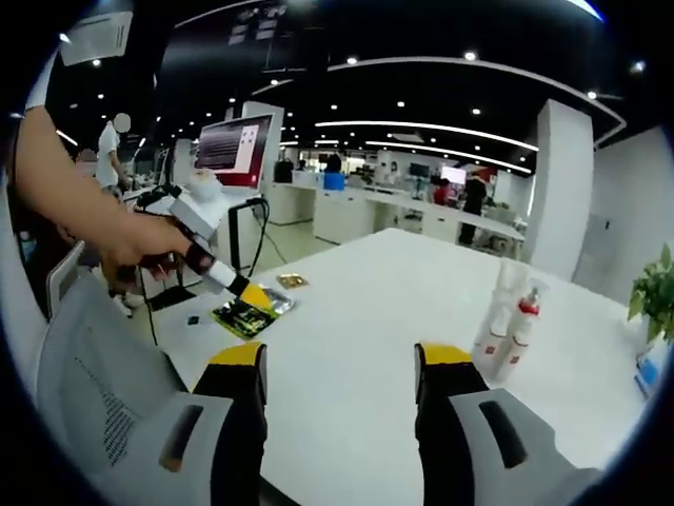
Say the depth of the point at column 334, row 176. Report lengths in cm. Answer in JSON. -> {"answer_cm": 314.3}
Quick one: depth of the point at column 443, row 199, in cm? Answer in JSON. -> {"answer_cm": 407.6}
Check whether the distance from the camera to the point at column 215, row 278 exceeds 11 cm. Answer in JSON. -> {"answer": true}
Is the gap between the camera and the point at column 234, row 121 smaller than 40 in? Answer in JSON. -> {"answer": true}
